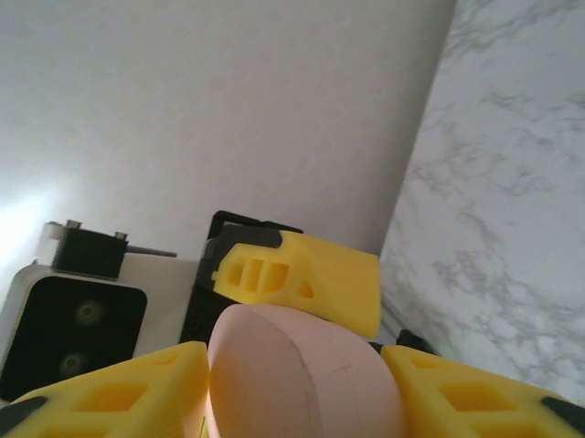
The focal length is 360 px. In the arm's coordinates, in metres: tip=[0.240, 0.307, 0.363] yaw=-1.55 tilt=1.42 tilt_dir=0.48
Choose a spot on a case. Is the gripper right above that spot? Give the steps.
Case: at (302, 374)
Spot straight below the gripper: (297, 354)
Offset right in the picture ≈ 0.026 m
Offset up in the picture ≈ -0.012 m
Picture right, in the arm's axes = (cos(yaw), sin(yaw)) = (cos(-1.55), sin(-1.55)) = (0.021, -1.000)
Picture up, in the arm's axes = (-sin(yaw), cos(yaw)) = (1.000, 0.021)
Move = offset right × picture right + offset up × picture up = 0.026 × (0.021, -1.000) + (-0.012) × (1.000, 0.021) = (-0.011, -0.026) m
Target = tip + move = (0.240, 0.307) + (-0.011, -0.026) = (0.229, 0.281) m
Length of the move = √((-0.011)² + (-0.026)²) = 0.028 m
Lined up (within 0.02 m)? 0.028 ≥ 0.02, so no
